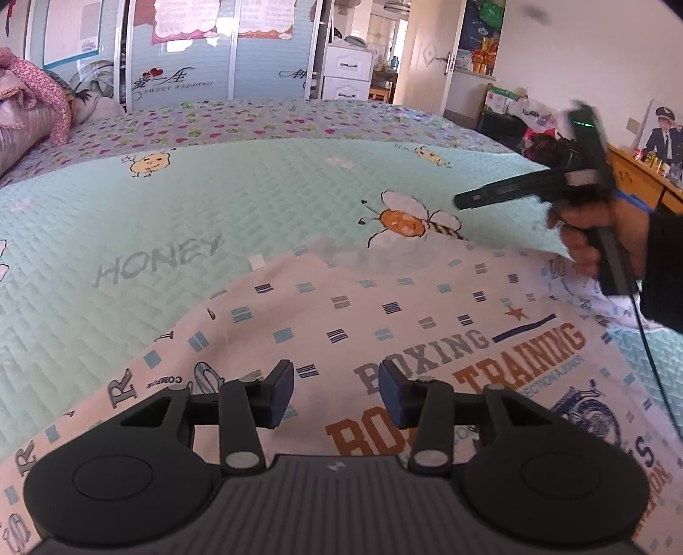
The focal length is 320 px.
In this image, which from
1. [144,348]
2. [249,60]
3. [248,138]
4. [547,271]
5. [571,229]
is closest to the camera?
[144,348]

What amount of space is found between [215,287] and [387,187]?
313 mm

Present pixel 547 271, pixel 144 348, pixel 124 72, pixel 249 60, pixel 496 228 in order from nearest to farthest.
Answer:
pixel 144 348
pixel 547 271
pixel 496 228
pixel 124 72
pixel 249 60

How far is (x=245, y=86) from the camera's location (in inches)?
67.65

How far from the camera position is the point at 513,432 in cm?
6.2

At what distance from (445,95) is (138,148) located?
7.797 feet

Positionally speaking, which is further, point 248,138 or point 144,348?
point 248,138

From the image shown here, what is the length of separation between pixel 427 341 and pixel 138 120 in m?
1.03

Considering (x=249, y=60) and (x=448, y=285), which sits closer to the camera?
(x=448, y=285)

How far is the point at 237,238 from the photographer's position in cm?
29.8

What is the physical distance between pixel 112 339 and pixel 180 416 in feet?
0.53

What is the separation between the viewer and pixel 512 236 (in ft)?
1.32

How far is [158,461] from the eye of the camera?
51mm

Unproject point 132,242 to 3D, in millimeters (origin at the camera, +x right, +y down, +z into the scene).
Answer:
(-210, -37, 271)

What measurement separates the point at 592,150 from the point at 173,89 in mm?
2080

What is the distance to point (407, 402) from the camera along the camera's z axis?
9.6cm

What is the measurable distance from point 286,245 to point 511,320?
219 millimetres

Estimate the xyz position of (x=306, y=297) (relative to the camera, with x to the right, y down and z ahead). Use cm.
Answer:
(-2.7, 1.5, 24.6)

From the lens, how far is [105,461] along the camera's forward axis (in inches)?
1.82

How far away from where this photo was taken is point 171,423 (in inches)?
2.68

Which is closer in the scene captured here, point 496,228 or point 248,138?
point 496,228

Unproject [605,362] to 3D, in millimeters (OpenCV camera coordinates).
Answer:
(255, 78, 221)

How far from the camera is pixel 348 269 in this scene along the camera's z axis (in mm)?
281
